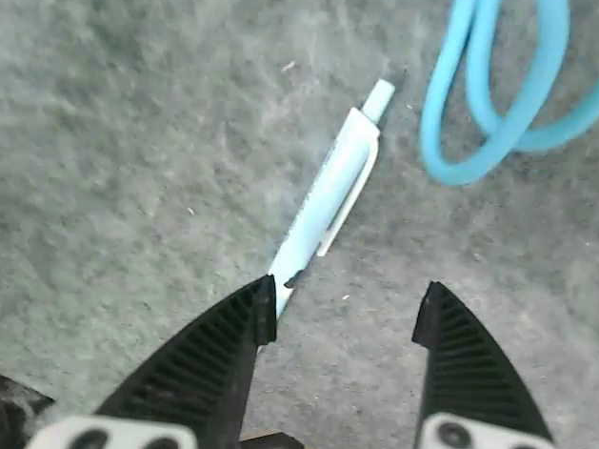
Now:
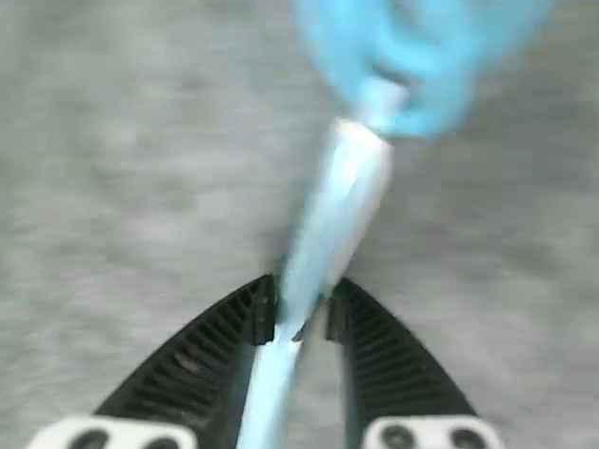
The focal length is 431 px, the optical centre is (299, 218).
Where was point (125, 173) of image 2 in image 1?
[258, 136]
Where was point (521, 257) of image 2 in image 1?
[538, 273]
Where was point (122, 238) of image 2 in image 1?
[233, 188]
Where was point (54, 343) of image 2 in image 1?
[135, 265]
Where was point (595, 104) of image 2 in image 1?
out of view
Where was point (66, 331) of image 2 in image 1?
[150, 256]
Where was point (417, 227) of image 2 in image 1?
[471, 232]
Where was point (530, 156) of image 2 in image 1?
[570, 198]
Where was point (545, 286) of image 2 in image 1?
[547, 298]
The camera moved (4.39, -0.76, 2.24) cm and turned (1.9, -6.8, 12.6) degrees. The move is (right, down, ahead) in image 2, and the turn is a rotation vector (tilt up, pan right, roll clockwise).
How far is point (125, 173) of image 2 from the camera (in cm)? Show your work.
In image 1: (258, 136)
Lens distortion: small
Without the rotation = (258, 136) rotated by (-1.9, 6.8, -12.6) degrees = (294, 156)
Disparity in x = 294 - 125 = 169 px
Pixels from centre = 294 - 299 = -5 px
Depth = (focal length * move right - pixels from centre * move ahead) / disparity = (431 * 4.39 - (-5) * 2.24) / 169 = (1892.09 - (-11.2)) / 169 = 1903.29 / 169 = 11.3 cm
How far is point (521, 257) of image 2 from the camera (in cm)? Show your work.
In image 1: (538, 273)
Lens distortion: small
Without the rotation = (538, 273) rotated by (-1.9, 6.8, -12.6) degrees = (619, 229)
Disparity in x = 619 - 521 = 98 px
Pixels from centre = 619 - 299 = 320 px
Depth = (focal length * move right - pixels from centre * move ahead) / disparity = (431 * 4.39 - 320 * 2.24) / 98 = (1892.09 - 716.8) / 98 = 1175.29 / 98 = 12.0 cm
